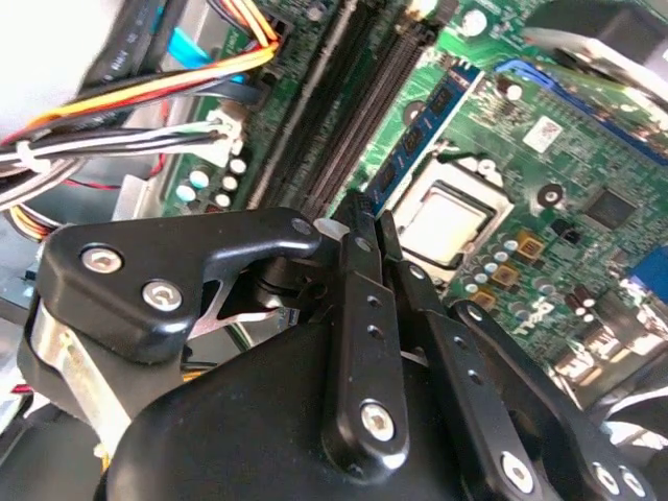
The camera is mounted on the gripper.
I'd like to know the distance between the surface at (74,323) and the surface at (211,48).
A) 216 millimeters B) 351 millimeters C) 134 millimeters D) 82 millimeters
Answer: C
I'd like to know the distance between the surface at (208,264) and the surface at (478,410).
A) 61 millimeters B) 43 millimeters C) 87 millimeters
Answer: A
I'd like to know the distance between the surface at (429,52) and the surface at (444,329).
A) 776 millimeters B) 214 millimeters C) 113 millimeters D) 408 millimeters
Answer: C
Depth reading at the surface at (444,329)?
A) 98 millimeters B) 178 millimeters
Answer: A
